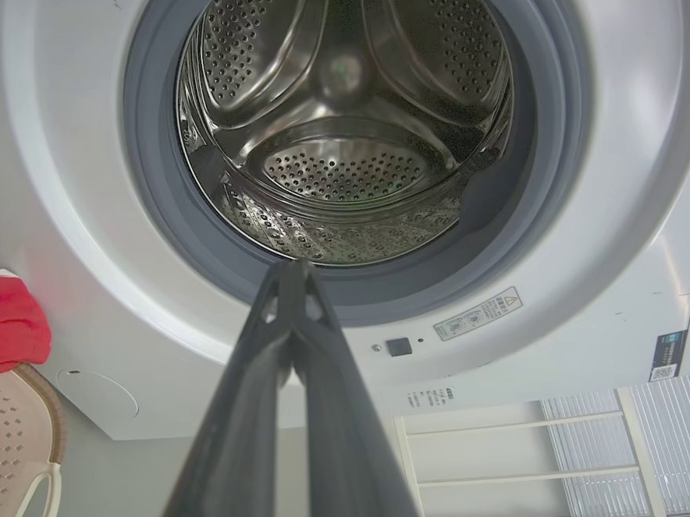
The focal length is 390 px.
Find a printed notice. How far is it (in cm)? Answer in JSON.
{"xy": [504, 304], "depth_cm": 35.7}
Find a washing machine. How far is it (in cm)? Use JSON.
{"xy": [240, 105], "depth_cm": 67.2}
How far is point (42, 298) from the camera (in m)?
0.41
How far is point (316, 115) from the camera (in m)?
0.66
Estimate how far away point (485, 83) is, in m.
0.59
